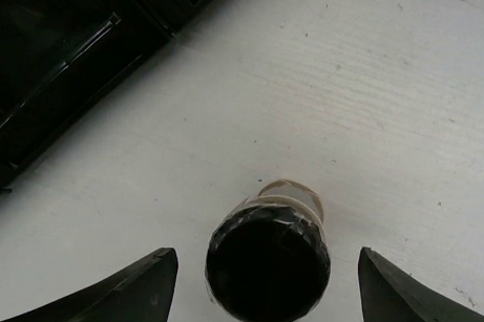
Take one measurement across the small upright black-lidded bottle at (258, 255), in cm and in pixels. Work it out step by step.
Actual span ≈ 4.0 cm
Opposite edges: (205, 263), (327, 246)
Apparent span = √((327 - 205)² + (263 - 246)²) = 123 px
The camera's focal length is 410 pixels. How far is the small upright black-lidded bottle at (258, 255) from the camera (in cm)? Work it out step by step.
Distance = focal length × actual span / apparent span = 410 × 4.0 / 123 = 13.3 cm
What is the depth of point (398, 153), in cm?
22.4
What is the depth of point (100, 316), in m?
0.090
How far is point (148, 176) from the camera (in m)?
0.237
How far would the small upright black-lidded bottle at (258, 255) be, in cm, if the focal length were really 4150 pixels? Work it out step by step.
Distance = focal length × actual span / apparent span = 4150 × 4.0 / 123 = 135.0 cm
